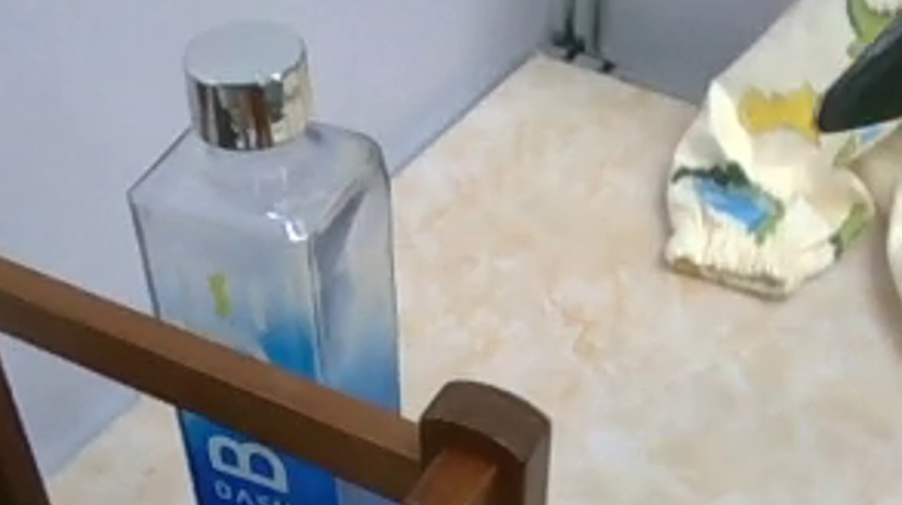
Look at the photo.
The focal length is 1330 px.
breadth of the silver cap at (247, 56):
1.3 in.
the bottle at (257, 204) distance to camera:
14.6 in.
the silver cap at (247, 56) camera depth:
14.3 in.
